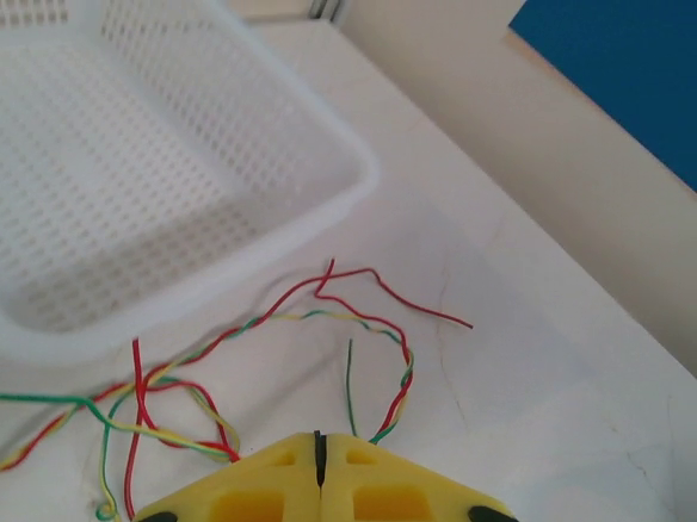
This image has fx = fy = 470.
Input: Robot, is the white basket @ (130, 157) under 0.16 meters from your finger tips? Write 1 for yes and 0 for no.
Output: 0
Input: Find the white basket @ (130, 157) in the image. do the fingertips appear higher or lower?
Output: lower
